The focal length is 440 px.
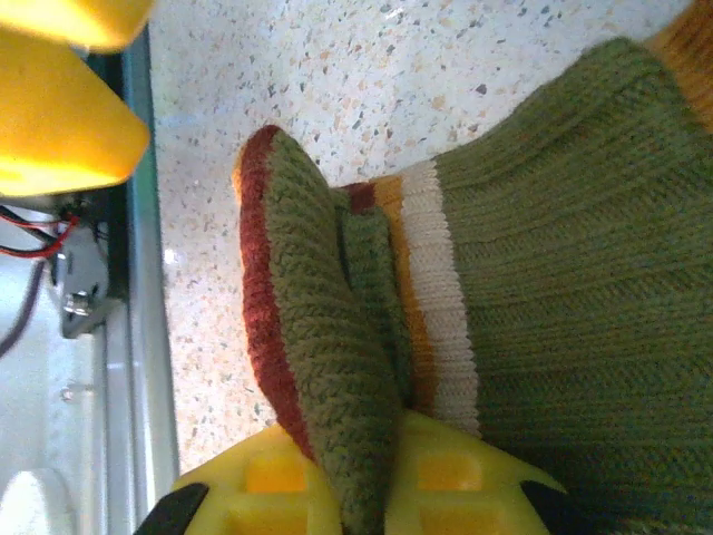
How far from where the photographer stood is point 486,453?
0.070 m

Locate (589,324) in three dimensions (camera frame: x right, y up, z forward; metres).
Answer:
(0.039, -0.009, 0.073)

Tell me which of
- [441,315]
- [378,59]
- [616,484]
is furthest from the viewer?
[378,59]

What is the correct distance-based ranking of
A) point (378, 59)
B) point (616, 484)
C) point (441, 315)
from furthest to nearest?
point (378, 59)
point (441, 315)
point (616, 484)

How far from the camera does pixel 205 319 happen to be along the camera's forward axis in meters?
0.165

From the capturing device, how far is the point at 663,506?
0.211 ft

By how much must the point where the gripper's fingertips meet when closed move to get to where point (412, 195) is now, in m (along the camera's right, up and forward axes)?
(0.011, 0.052, 0.006)

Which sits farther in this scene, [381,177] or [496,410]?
[381,177]

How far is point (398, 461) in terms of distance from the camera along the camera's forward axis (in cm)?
6.9

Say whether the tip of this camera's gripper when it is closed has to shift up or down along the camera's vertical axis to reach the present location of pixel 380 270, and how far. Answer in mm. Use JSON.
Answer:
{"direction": "up", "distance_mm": 35}

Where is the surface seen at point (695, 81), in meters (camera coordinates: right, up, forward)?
(0.053, 0.030, 0.068)

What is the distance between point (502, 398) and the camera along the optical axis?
8.1 centimetres

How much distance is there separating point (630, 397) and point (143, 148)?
0.369ft

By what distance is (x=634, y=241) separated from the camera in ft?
0.230

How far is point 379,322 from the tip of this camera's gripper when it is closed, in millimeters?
24

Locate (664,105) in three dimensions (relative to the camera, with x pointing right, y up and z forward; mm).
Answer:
(49, 27, 69)

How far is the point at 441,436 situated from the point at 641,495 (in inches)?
1.22

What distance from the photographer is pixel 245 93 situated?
0.171m

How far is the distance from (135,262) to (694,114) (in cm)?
22.4

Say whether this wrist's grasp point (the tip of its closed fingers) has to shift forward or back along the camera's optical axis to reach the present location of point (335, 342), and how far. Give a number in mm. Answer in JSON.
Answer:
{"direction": "back", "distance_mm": 24}

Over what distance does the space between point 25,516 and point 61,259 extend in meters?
0.144

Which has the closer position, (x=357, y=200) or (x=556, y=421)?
(x=556, y=421)

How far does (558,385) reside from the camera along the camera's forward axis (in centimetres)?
7.5

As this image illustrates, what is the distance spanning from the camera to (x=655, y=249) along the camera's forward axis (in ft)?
0.223

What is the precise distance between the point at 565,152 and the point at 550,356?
37 millimetres

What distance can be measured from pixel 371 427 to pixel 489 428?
0.029 meters

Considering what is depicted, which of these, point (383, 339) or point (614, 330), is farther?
point (383, 339)
